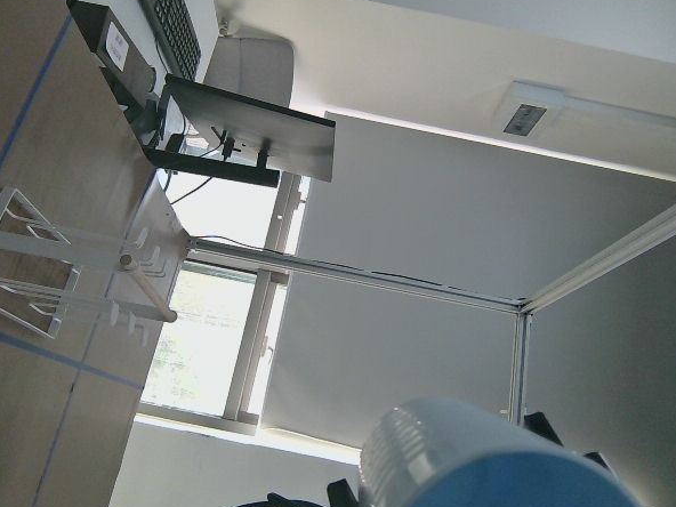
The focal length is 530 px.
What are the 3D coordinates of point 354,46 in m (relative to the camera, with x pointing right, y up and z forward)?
(0.074, 0.934, 2.405)

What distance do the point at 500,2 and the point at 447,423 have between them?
2265mm

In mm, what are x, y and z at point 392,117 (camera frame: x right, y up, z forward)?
(291, 734, 2873)

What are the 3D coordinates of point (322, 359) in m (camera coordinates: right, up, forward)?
(-0.073, -0.500, 2.506)

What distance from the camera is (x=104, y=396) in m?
1.040

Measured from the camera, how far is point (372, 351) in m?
2.524

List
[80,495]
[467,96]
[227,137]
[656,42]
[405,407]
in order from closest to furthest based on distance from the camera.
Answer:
[405,407]
[80,495]
[227,137]
[656,42]
[467,96]

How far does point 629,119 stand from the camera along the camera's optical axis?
2503 mm

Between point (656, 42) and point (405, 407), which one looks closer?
point (405, 407)

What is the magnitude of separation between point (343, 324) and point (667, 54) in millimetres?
1788

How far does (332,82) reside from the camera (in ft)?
8.806

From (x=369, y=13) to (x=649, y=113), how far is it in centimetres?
139.9

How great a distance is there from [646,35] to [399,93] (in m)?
1.073

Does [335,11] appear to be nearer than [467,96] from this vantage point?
Yes

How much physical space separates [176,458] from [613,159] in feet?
8.675

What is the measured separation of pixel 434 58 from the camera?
2.398m

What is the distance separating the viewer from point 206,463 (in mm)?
2295

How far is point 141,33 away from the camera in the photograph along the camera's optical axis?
110.8 centimetres

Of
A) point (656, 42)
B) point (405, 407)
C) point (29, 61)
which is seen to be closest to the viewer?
point (405, 407)

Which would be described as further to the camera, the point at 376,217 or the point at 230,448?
the point at 376,217

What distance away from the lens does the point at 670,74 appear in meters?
2.249

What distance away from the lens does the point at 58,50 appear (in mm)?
661

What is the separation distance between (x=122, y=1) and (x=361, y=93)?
1825mm
